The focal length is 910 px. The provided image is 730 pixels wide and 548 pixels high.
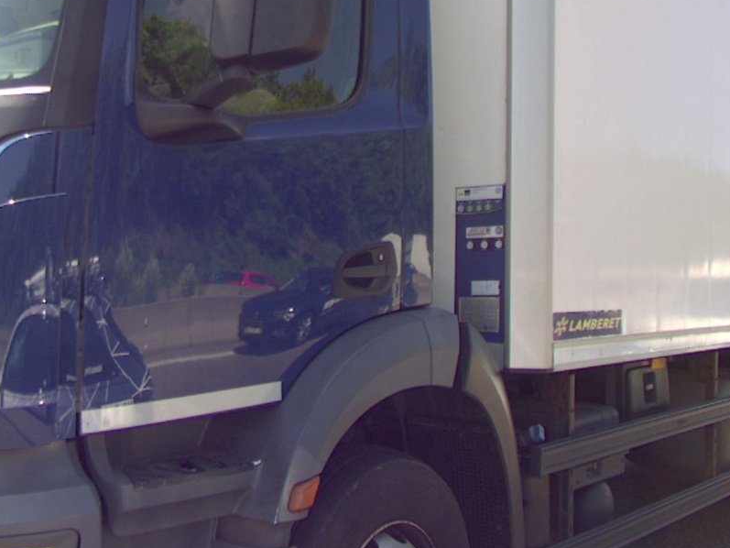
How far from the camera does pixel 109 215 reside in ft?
6.71

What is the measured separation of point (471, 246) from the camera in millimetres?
3566

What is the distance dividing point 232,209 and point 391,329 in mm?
685

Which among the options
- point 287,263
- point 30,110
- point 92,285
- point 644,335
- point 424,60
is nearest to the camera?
point 92,285

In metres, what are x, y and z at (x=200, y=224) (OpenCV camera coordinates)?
(-0.41, -0.12, 2.24)

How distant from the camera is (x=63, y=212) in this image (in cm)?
195

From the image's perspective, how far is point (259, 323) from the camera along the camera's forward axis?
2.37 meters

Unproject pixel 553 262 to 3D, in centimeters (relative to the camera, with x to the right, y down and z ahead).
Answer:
(63, -4, 338)

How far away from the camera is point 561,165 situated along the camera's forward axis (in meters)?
3.42

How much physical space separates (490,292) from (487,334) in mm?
298

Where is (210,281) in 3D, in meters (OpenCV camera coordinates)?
(-0.38, 0.02, 2.24)

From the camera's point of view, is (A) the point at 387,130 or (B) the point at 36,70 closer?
(B) the point at 36,70

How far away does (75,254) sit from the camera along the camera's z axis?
1.96 meters

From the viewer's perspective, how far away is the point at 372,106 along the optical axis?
2.84m

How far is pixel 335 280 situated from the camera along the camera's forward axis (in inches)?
103

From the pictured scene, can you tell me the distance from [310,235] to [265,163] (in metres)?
0.26

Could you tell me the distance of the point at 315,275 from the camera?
2.56 meters

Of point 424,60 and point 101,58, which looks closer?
point 101,58

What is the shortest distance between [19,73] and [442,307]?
1520 mm

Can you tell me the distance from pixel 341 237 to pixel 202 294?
1.75 feet

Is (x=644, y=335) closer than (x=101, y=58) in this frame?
No

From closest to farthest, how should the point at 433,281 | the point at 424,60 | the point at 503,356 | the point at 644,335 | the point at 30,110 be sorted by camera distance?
the point at 30,110
the point at 424,60
the point at 503,356
the point at 433,281
the point at 644,335

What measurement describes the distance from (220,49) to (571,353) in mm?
1794
